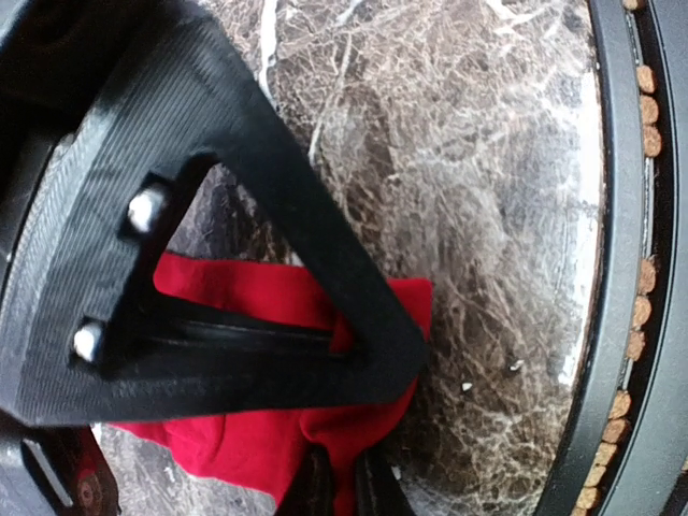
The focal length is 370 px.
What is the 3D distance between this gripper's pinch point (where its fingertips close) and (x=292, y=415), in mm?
17

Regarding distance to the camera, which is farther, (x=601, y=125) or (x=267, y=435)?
(x=267, y=435)

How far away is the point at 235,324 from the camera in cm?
7.7

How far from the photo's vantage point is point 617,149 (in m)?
0.066

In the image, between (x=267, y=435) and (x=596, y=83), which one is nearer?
(x=596, y=83)

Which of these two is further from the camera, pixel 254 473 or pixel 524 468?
pixel 254 473

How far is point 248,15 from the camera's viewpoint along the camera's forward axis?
11.0 cm

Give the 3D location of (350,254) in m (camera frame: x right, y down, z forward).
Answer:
(0.003, -0.001, 0.061)

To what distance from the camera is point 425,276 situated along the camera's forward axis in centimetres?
8.8

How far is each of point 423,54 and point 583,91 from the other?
4.3 cm

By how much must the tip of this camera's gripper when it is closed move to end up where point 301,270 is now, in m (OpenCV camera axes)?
(-0.011, -0.049, 0.007)

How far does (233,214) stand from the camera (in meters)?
0.112

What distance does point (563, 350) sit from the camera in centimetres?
7.4

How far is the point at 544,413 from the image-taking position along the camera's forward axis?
75mm

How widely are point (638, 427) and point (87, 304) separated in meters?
0.117

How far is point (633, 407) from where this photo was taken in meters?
0.067

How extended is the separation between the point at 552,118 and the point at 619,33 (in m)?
0.034

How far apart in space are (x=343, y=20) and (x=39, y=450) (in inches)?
5.32

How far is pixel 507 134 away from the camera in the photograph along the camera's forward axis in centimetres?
7.8

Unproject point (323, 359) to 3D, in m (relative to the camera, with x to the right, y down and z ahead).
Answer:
(-0.002, 0.019, 0.069)

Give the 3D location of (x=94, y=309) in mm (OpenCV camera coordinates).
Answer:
(-33, 7, 42)

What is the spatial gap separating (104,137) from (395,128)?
0.071 m

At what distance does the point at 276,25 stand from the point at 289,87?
1.04 inches

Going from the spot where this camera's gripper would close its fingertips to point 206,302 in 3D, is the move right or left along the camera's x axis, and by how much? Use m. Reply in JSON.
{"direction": "left", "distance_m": 0.041}

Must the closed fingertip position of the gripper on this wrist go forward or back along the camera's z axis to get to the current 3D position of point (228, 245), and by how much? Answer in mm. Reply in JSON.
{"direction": "forward", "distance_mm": 23}
